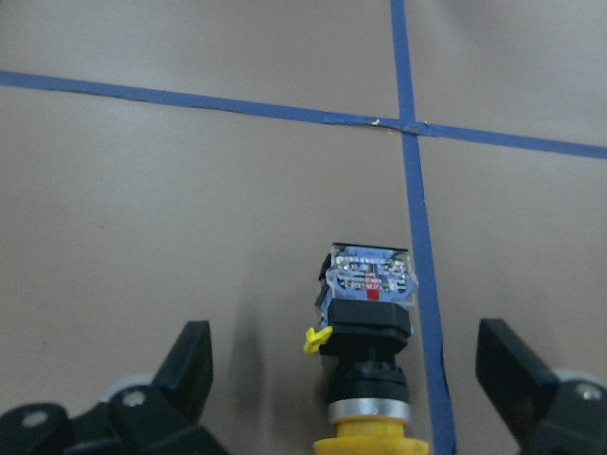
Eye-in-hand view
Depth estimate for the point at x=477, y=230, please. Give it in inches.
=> 9.1
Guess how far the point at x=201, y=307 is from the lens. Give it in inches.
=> 7.4
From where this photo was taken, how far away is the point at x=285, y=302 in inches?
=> 7.7
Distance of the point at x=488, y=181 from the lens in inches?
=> 9.8
